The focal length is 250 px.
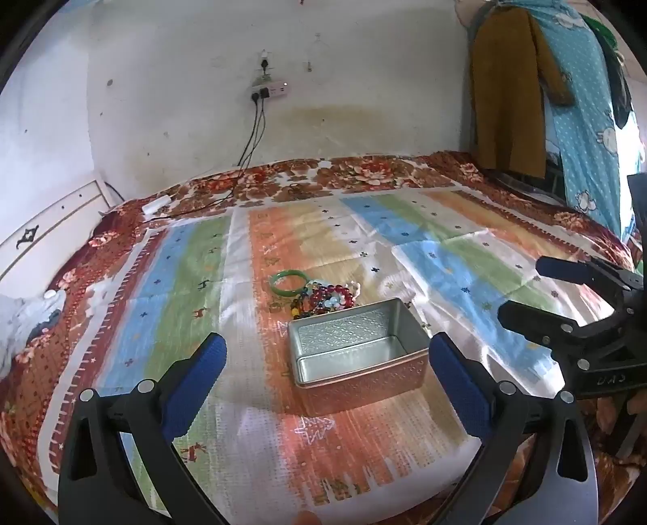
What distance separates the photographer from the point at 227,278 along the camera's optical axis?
475mm

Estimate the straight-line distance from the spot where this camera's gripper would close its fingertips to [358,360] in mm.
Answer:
195

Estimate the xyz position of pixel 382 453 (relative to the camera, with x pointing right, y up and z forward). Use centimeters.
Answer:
(5.3, -18.3, 18.8)

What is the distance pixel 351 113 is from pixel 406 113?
31.0cm

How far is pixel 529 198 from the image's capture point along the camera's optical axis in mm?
837

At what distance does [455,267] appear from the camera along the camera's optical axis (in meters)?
0.470

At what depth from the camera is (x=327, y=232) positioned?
0.633m

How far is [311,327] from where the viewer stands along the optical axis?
287mm

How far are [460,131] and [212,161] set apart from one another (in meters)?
1.399

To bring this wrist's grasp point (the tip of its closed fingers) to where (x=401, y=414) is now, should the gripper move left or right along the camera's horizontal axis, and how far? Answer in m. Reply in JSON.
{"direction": "right", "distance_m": 0.080}

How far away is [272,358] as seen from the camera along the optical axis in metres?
0.308

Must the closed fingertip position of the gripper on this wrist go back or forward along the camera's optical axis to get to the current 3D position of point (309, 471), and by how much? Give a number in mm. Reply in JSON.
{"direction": "forward", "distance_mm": 46}

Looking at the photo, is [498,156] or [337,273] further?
[498,156]

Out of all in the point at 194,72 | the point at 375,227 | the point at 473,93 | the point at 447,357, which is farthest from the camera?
the point at 473,93

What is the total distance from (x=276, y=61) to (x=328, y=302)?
1.104 m

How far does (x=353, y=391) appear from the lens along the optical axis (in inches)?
8.80

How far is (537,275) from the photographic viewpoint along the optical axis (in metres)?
0.414

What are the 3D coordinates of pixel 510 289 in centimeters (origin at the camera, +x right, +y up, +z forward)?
(35.8, -4.4, 39.2)

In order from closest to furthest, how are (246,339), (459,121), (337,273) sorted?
1. (246,339)
2. (337,273)
3. (459,121)

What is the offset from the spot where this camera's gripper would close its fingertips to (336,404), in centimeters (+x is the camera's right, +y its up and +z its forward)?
(0.9, -10.8, 9.8)

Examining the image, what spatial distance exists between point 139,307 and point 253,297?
25.3cm

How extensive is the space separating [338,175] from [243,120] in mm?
516

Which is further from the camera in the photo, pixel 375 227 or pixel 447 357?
pixel 375 227

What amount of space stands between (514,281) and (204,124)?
127.1cm

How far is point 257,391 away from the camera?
26.0 centimetres

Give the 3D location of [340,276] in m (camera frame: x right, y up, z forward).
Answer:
(0.024, -0.019, 0.466)

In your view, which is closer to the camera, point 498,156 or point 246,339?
point 246,339
